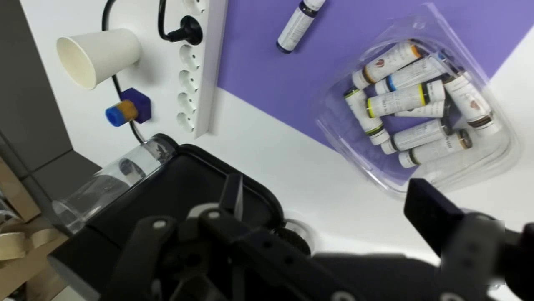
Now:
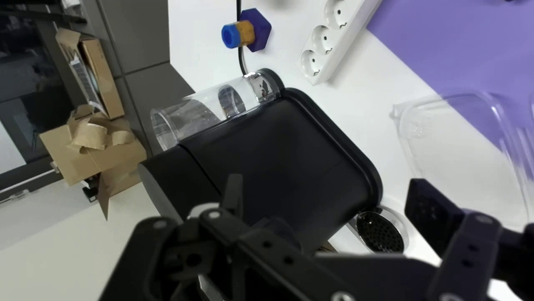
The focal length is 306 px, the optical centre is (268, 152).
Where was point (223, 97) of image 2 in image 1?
[125, 168]
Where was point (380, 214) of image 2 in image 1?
[285, 226]
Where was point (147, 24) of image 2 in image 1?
[44, 117]
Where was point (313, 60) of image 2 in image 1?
[188, 119]
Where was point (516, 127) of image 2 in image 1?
[335, 132]
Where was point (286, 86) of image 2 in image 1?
[179, 144]
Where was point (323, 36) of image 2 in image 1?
[188, 99]
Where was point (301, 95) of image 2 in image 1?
[193, 148]
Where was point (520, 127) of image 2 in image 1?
[337, 131]
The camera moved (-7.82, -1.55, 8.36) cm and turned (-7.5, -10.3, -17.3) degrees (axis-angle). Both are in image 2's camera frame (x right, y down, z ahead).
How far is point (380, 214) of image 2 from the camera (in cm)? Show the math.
Match in image 1: (285, 226)
Lens distortion: small
Corrected for the turn = (285, 226) rotated by (7.5, 10.3, 17.3) degrees = (322, 196)
Shift in x = 322 - 380 = -58 px
Pixels from centre = 322 - 268 = 54 px
Depth = (focal length * move right - pixels from centre * move ahead) / shift = (306 * (-7.82) - 54 * 8.36) / (-58) = (-2392.92 - 451.44) / (-58) = -2844.36 / (-58) = 49.0 cm
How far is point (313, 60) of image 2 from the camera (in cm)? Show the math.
Match in image 1: (188, 119)
Lens distortion: small
Corrected for the turn = (188, 119) rotated by (7.5, 10.3, 17.3) degrees = (262, 65)
Shift in x = 262 - 313 = -51 px
Pixels from centre = 262 - 268 = -6 px
Depth = (focal length * move right - pixels from centre * move ahead) / shift = (306 * (-7.82) - (-6) * 8.36) / (-51) = (-2392.92 - (-50.16)) / (-51) = -2342.76 / (-51) = 45.9 cm
